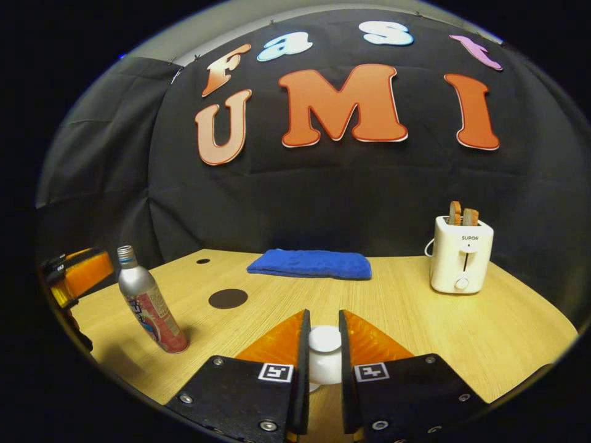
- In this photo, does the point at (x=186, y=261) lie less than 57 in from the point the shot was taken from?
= Yes.
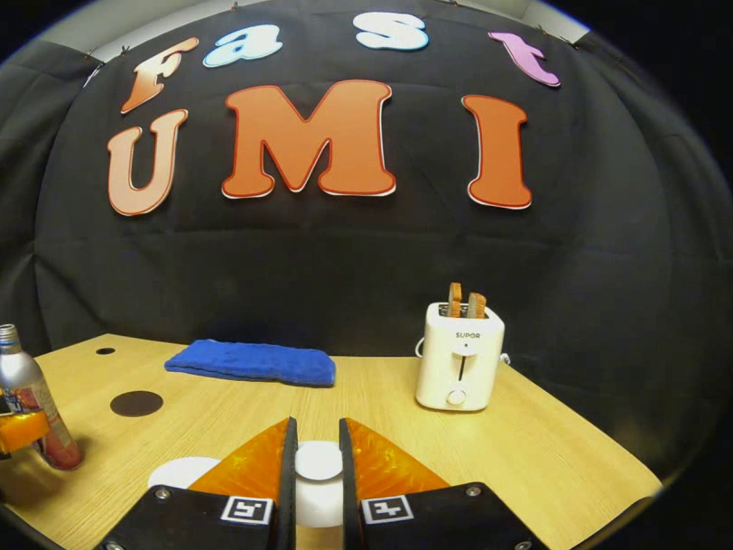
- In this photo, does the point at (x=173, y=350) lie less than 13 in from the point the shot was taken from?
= No.
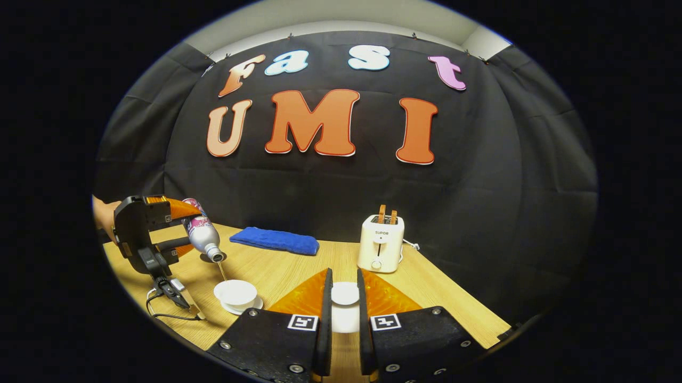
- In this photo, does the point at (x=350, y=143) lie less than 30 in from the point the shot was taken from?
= Yes.
